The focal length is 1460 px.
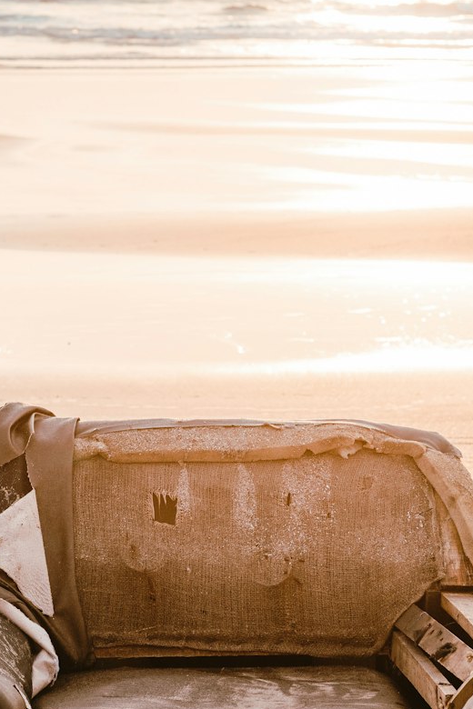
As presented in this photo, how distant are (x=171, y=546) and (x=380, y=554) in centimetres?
61

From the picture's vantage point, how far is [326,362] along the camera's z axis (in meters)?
8.22

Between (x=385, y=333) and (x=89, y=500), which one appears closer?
(x=89, y=500)

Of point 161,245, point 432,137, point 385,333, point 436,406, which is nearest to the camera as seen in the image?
point 436,406

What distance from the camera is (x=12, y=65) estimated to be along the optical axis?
78.0ft

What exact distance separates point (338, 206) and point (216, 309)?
3545 millimetres

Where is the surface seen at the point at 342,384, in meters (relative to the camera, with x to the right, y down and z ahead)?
(0.57, 0.16, 7.79)

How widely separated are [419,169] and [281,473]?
419 inches

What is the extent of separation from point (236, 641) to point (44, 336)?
4.77 m

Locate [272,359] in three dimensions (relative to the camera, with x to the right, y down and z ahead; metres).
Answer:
(0.20, 0.03, 8.27)

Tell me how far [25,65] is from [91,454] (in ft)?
66.8

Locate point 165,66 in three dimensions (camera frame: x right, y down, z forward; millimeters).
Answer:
(-1169, -4715, 23886)

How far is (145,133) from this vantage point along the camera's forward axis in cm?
1662

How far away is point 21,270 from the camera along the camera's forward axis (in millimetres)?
10453

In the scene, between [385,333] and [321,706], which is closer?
[321,706]

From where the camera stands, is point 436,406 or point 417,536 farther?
point 436,406

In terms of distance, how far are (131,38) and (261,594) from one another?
2583 cm

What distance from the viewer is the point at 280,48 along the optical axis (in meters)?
27.3

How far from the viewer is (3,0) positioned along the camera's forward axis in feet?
120

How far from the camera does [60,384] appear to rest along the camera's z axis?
305 inches

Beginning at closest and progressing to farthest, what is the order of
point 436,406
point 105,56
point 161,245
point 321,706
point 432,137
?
point 321,706
point 436,406
point 161,245
point 432,137
point 105,56

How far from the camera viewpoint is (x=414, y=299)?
32.0 feet

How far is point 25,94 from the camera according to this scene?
19845 millimetres
